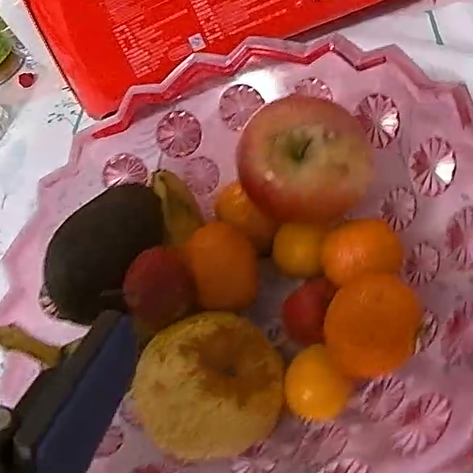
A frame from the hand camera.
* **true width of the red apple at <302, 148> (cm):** 6.3
